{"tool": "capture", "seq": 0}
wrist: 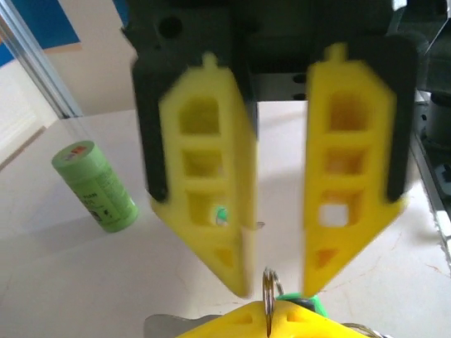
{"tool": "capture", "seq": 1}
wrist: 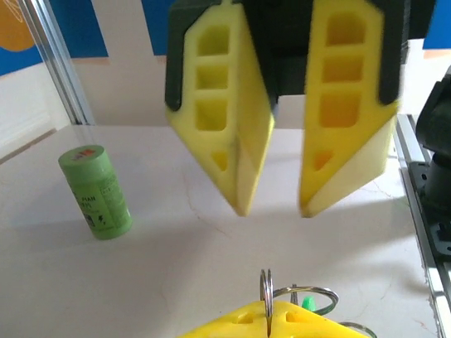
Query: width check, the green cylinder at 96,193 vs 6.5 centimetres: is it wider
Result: no
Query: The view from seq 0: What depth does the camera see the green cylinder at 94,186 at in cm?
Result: 36.3 centimetres
